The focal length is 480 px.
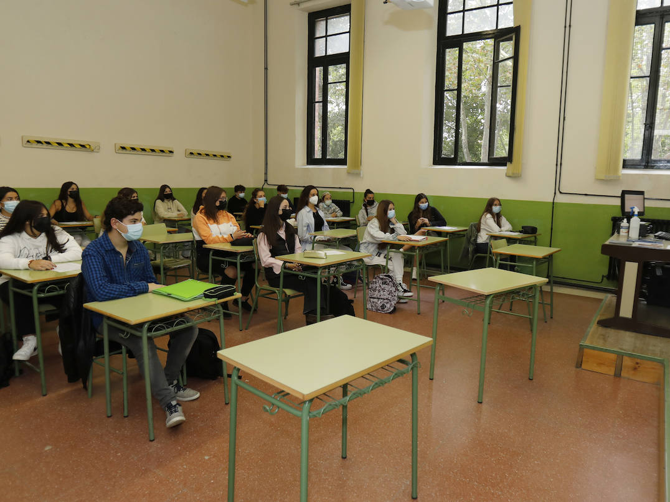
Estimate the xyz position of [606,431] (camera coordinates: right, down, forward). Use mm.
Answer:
(1455, 966, 2472)

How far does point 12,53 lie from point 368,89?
183 inches

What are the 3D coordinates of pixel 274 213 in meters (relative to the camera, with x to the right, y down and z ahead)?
(-0.52, -0.33, 4.14)

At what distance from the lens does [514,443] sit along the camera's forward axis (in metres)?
2.37

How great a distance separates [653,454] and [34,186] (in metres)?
6.87

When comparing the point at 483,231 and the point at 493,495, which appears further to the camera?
the point at 483,231

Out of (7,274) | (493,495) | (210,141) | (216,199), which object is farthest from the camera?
(210,141)

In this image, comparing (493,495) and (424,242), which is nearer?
(493,495)

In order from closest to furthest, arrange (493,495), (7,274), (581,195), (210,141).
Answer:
(493,495), (7,274), (581,195), (210,141)

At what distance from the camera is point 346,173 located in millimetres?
7987

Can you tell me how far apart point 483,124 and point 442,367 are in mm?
4408

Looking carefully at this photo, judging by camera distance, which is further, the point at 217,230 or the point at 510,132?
the point at 510,132

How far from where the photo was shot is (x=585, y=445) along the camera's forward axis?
2342mm

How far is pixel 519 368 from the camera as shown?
3.32 meters

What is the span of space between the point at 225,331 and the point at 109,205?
6.08 feet

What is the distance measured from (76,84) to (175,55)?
168 cm

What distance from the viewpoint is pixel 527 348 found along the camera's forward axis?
3740 mm

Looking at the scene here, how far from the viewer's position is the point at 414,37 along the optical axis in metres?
6.97

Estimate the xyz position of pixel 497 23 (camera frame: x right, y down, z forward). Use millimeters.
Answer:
(2219, -3099, 6371)

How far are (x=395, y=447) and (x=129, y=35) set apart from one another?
22.9 feet

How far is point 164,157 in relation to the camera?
7.67 m

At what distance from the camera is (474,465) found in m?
2.19

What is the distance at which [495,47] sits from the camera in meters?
6.12
